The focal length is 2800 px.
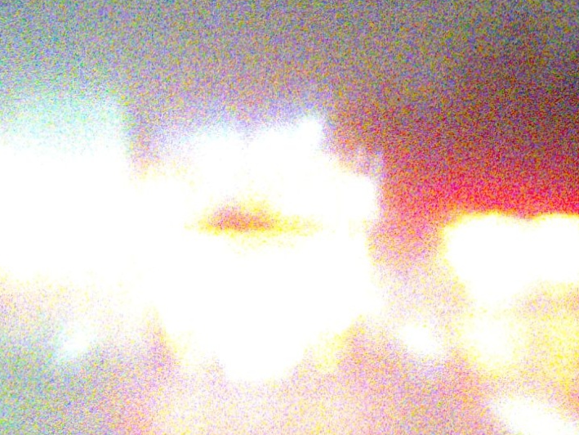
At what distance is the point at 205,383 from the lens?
70.6 feet

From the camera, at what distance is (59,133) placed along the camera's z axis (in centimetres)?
6104

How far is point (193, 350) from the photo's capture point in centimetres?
2157

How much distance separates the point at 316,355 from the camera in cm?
2159

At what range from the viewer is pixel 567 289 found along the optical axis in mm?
38003

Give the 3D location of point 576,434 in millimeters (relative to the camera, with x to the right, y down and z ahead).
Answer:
(1884, 1416, 18364)

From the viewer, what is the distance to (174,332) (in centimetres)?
2159

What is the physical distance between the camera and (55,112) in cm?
6096

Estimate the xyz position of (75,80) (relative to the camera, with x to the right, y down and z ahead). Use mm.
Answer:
(-4677, -2975, 61156)

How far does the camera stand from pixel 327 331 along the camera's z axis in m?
21.5

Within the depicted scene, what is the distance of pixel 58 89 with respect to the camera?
200 feet

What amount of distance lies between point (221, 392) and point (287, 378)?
1.69ft

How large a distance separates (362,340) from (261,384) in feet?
2.85

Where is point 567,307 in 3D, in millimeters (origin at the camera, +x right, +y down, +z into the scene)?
(3769, 1201, 37917)
